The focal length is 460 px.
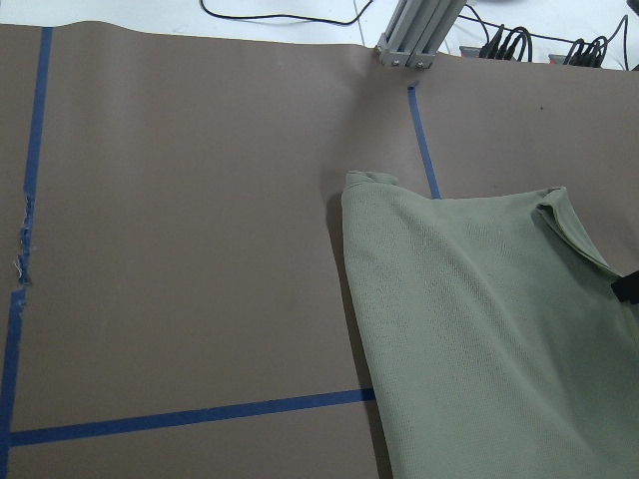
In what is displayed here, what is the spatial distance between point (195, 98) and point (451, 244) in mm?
308

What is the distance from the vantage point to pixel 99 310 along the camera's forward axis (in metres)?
0.383

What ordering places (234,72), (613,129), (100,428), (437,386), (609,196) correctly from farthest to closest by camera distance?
(613,129), (609,196), (234,72), (437,386), (100,428)

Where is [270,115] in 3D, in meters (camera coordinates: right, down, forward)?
(-0.054, -0.137, 0.501)

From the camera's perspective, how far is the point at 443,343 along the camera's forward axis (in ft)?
1.435

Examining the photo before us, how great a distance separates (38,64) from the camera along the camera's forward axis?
1.513 feet

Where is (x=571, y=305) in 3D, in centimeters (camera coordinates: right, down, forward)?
(26.5, 6.7, 48.9)

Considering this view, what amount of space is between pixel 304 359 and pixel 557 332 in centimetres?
26.4

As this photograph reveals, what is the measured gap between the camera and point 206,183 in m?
0.452

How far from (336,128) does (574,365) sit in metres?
0.346

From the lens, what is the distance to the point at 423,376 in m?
0.418

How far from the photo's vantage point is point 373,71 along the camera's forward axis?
1.844ft

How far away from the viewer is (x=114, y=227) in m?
0.414

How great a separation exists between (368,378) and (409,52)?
0.381m

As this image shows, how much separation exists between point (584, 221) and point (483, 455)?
306 millimetres

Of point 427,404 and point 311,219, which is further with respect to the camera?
point 311,219

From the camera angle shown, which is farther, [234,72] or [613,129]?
[613,129]

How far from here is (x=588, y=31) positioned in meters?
0.856

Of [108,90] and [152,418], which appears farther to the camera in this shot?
[108,90]

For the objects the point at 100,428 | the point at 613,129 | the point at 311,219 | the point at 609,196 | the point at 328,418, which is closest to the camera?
the point at 100,428

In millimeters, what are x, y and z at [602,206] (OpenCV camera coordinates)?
(342, -44, 561)

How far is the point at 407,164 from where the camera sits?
519 millimetres

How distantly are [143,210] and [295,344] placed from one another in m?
0.185
